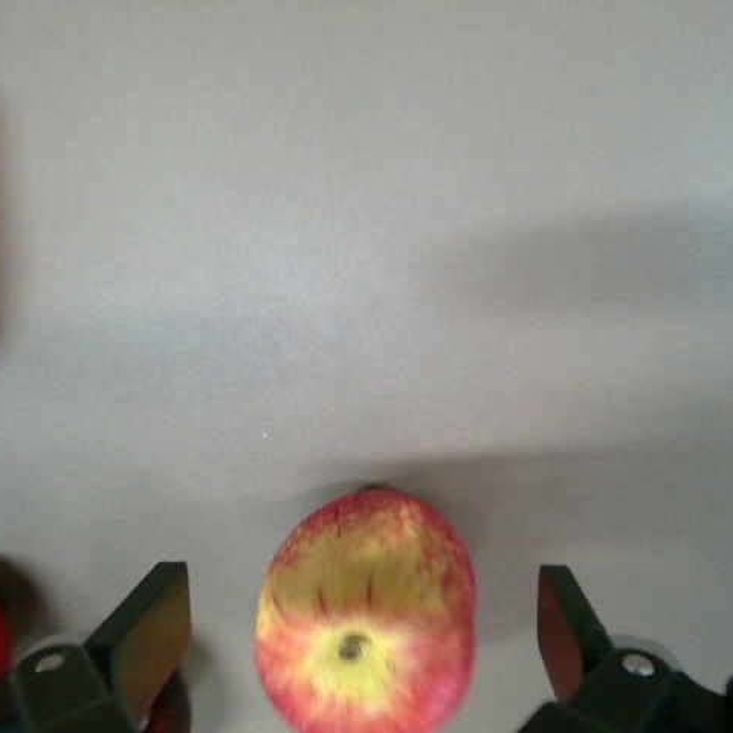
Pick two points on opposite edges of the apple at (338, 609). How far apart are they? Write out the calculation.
True span: about 6.3 cm
Edges: (258, 609), (474, 609)
Apparent span = 474 - 258 = 216 px
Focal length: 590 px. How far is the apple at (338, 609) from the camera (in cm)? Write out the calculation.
Distance = focal length * true span / apparent span = 590 * 6.3 / 216 = 17.2 cm
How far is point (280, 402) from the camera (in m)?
0.221
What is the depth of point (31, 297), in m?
0.230
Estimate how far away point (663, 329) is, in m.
0.196
